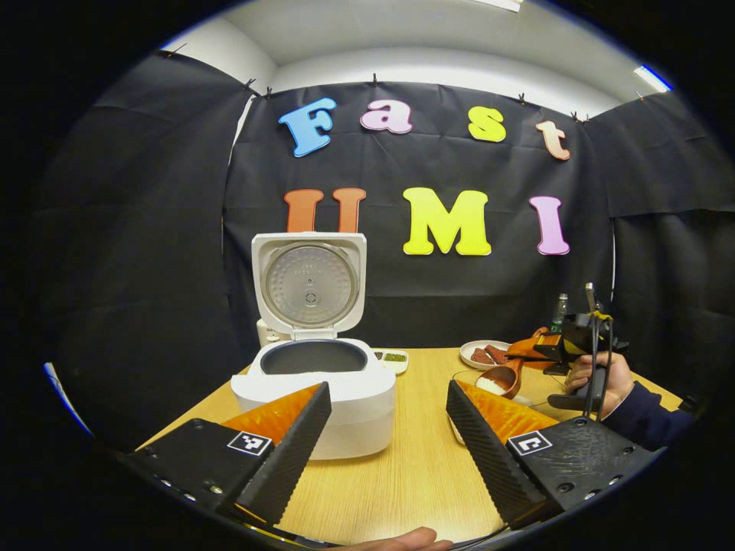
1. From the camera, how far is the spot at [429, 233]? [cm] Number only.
86.2
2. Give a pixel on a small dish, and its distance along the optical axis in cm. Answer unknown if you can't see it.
[392, 358], 69.1 cm
